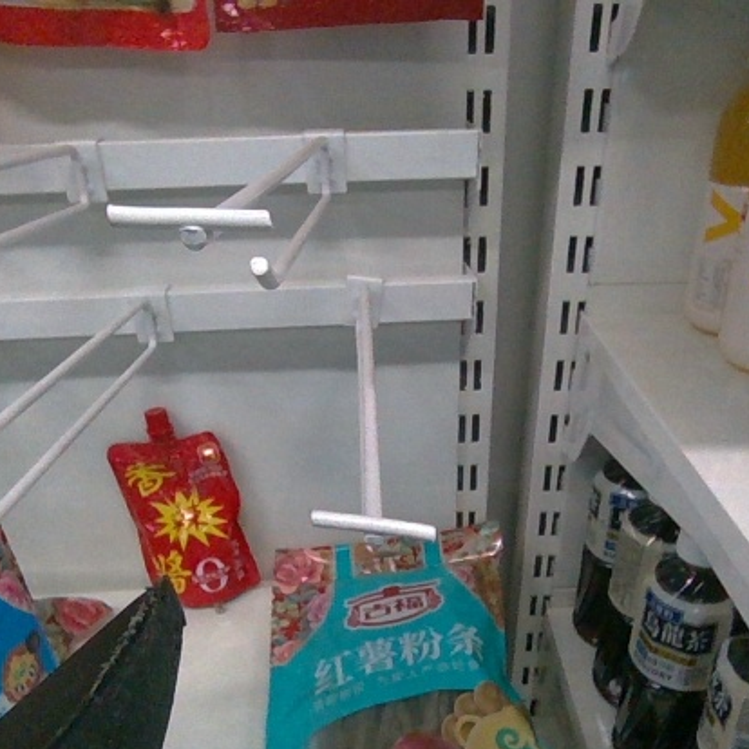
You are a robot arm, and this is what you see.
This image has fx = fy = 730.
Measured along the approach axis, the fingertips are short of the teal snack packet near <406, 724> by 23.4 centimetres.
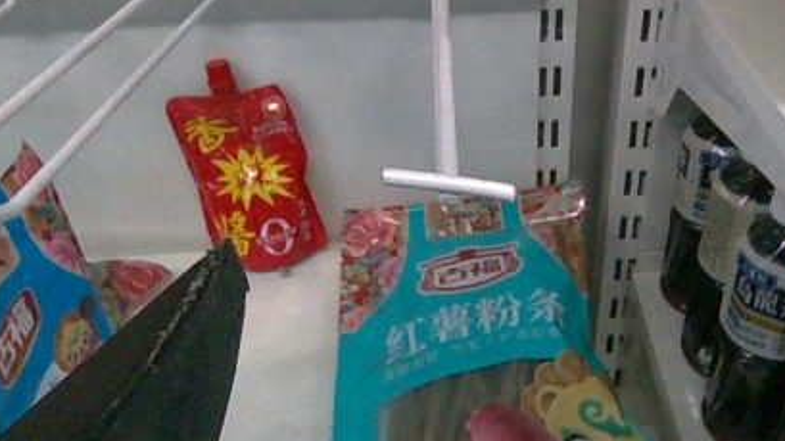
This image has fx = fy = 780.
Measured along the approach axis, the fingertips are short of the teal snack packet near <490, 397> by 23.0 centimetres.
